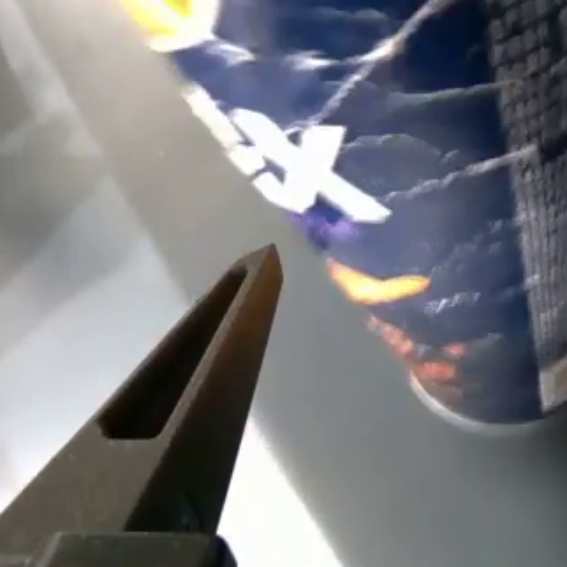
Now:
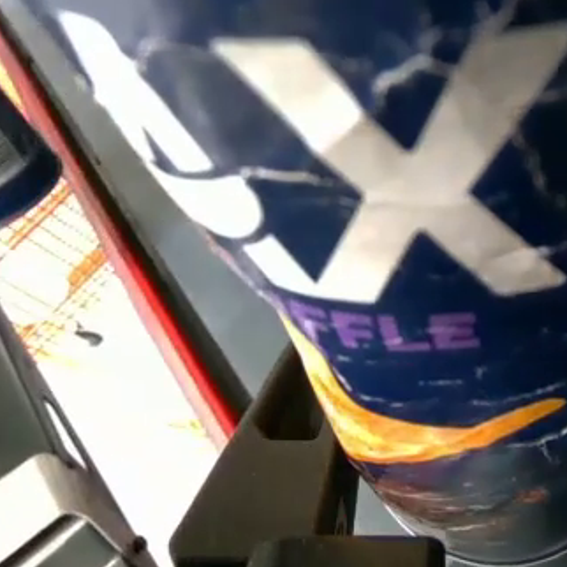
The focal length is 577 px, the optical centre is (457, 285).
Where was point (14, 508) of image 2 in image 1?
out of view
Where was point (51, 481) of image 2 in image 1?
out of view
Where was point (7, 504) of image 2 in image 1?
out of view
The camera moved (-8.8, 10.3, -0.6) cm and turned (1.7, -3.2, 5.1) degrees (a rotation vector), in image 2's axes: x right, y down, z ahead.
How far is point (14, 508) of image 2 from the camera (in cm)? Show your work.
In image 1: out of view, so can't triangulate
Estimated depth ≈ 33.7 cm
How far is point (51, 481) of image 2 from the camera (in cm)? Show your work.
In image 1: out of view, so can't triangulate
Estimated depth ≈ 34.5 cm
